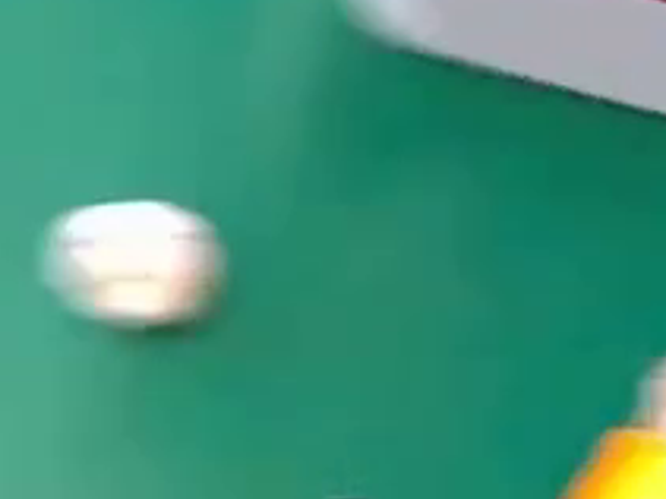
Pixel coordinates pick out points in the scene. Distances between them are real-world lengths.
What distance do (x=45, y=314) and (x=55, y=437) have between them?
3.7 centimetres

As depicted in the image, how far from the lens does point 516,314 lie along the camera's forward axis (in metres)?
0.341

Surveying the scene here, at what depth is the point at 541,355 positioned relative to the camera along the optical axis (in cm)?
33.4

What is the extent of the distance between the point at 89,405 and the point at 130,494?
0.092 feet

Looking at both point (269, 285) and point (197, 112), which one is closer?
point (269, 285)

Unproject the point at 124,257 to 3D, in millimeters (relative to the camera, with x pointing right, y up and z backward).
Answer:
(-55, -3, -298)

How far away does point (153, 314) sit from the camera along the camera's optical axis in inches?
11.92

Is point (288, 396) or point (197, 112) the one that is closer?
point (288, 396)

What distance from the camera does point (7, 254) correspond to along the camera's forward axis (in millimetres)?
319

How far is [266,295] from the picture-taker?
327 millimetres

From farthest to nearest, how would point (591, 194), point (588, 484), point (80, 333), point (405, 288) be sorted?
point (591, 194)
point (405, 288)
point (80, 333)
point (588, 484)

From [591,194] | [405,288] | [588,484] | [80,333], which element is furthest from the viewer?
[591,194]

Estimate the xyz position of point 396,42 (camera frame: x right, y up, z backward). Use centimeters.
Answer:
(2.5, 7.5, -39.3)

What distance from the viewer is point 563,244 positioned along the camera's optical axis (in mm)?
360

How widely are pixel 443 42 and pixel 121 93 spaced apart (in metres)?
0.112

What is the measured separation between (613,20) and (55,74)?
0.184 meters

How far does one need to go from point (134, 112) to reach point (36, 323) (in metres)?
0.081

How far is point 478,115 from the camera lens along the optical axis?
383 millimetres

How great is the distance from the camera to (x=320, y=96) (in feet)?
1.223

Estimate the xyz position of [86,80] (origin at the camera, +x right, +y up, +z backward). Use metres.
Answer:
(-0.075, 0.052, -0.357)

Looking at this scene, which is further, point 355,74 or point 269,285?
point 355,74

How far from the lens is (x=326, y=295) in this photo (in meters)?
0.332

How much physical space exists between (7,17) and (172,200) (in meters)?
0.081
